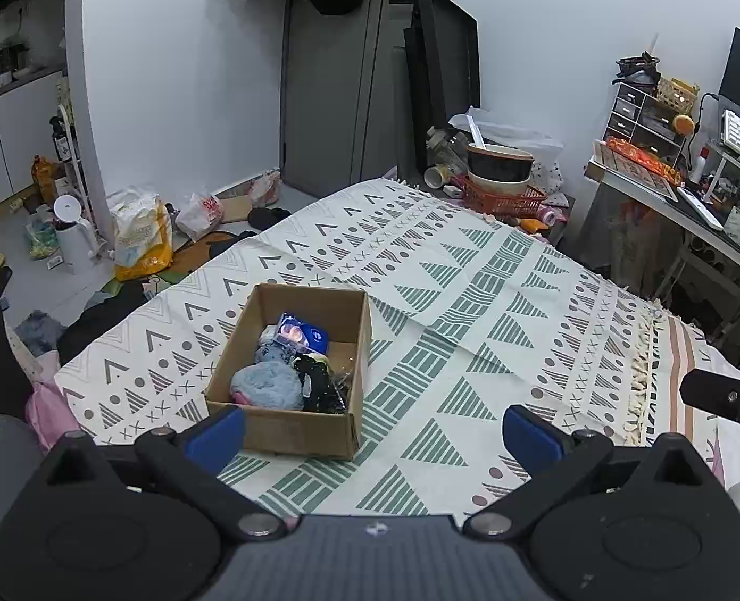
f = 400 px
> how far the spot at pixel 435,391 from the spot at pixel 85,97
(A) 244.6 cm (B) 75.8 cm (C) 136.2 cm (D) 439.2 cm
(C)
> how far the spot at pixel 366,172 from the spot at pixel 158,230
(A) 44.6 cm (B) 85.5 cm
(B)
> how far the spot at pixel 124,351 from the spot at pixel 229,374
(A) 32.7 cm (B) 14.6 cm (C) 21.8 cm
(C)
